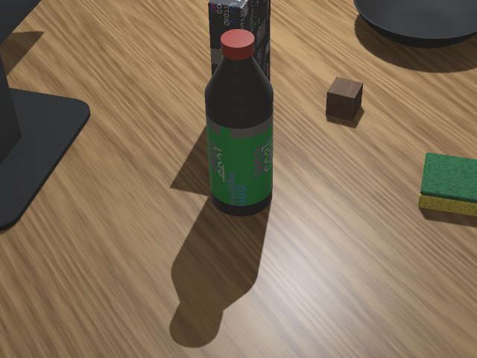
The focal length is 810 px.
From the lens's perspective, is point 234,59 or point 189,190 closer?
point 234,59

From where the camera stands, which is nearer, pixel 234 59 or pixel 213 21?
pixel 234 59

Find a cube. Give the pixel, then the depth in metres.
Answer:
(343, 98), 0.910 metres

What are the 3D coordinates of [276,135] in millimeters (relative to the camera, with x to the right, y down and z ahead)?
(43, -49, 909)

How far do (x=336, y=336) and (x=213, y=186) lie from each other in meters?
0.201

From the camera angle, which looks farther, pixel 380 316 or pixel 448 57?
pixel 448 57

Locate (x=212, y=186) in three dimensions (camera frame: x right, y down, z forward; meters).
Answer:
(-0.027, 0.007, 0.813)

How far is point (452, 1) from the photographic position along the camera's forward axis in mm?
1090

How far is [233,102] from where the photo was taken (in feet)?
2.375

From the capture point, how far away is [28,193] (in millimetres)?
832

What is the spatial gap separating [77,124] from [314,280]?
0.341 metres

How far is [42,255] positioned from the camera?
0.781m

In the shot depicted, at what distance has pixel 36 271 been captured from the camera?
0.766m

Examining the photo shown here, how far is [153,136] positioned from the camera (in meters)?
0.912

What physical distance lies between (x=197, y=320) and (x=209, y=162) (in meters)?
0.162

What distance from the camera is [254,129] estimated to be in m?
0.743

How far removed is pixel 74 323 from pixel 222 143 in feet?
0.695

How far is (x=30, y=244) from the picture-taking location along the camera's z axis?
2.601 feet
